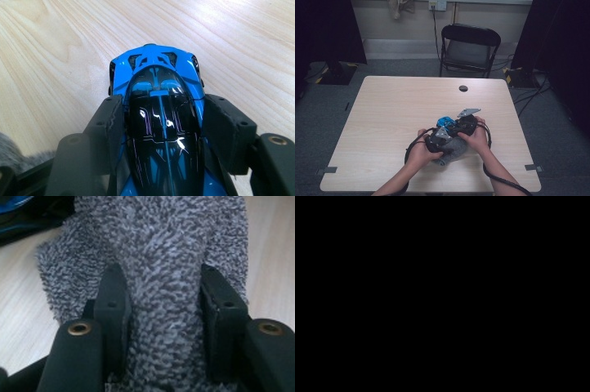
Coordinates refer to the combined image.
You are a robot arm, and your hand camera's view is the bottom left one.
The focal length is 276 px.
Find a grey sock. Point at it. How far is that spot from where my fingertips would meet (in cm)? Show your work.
Where the fingertips would meet: at (156, 286), depth ≈ 11.4 cm
Grey sock: at (167, 216), depth ≈ 8.7 cm
Forward = object depth − fingertip depth = 8.7 − 11.4 = -2.7 cm
Right of the fingertips ≈ 0.1 cm
Down from the fingertips ≈ -2.4 cm
Distance = √(forward² + right² + down²) = √((-2.7)² + 0.1² + (-2.4)²) = 3.6 cm
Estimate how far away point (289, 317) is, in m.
0.140
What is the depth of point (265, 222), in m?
0.164
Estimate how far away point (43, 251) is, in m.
0.133
